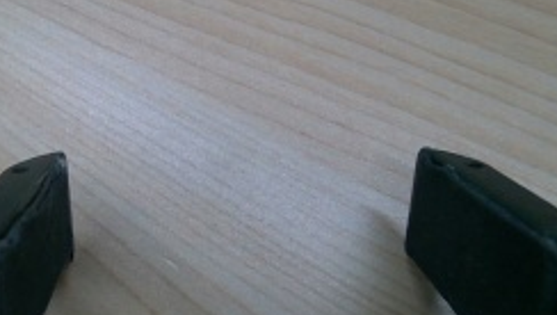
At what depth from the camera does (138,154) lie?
0.381 ft

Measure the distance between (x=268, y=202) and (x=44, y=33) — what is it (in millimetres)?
77

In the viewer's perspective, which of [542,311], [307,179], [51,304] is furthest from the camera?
[307,179]

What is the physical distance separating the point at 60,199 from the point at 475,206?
0.218 feet

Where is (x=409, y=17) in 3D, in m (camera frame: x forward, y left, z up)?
(0.148, -0.037, 0.040)

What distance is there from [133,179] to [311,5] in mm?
73

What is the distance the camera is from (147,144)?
0.12m

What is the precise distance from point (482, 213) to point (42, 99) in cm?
10.1

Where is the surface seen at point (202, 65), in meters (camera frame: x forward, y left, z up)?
(0.131, 0.021, 0.025)

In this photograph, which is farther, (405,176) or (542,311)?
(405,176)

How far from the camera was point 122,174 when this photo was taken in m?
0.11

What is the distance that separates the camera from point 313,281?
4.32 inches

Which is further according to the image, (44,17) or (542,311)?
(44,17)

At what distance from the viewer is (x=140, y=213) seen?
11.0cm

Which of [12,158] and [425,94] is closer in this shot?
[12,158]

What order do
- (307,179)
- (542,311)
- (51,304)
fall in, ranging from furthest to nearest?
(307,179), (51,304), (542,311)

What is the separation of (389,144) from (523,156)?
0.03 m

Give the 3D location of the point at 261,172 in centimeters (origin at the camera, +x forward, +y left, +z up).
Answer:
(11.9, 0.4, -0.3)

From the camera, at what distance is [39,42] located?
12.7 cm

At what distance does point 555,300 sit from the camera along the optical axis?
2.68 inches

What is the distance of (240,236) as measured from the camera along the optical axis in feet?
0.36

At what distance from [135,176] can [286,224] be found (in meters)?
0.04

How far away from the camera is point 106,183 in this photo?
0.11 meters
